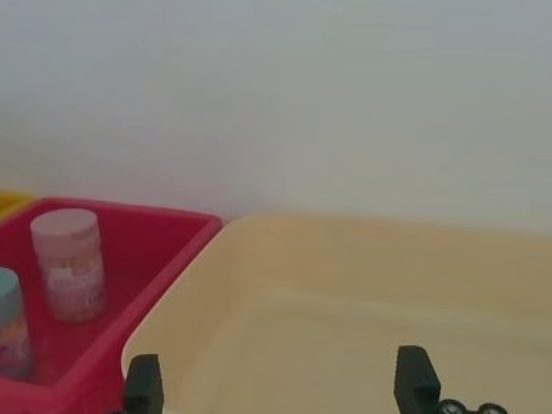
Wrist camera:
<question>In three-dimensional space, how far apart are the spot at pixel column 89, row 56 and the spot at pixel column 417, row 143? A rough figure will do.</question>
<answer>27 cm</answer>
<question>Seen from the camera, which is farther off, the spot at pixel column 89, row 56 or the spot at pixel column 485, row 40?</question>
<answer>The spot at pixel column 89, row 56</answer>
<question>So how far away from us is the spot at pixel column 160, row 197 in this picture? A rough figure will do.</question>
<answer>49 cm</answer>
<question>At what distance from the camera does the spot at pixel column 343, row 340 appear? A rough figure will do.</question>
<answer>42 cm</answer>
